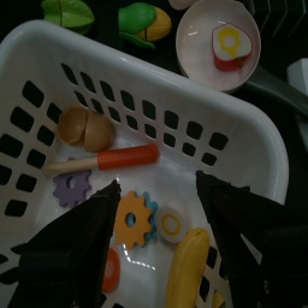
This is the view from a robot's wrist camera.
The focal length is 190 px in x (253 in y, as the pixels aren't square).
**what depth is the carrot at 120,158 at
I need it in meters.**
0.226

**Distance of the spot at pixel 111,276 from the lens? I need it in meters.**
0.212

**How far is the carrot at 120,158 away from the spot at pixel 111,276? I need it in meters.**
0.102

